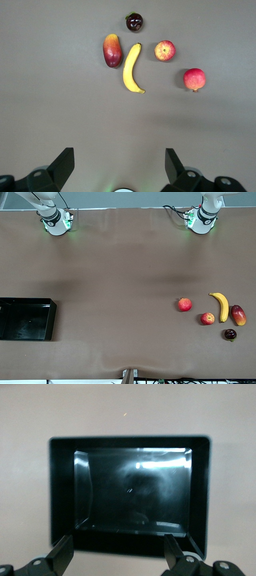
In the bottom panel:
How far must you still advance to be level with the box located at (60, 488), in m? Roughly 0.210 m
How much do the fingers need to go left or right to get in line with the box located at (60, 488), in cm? 15.2 cm left
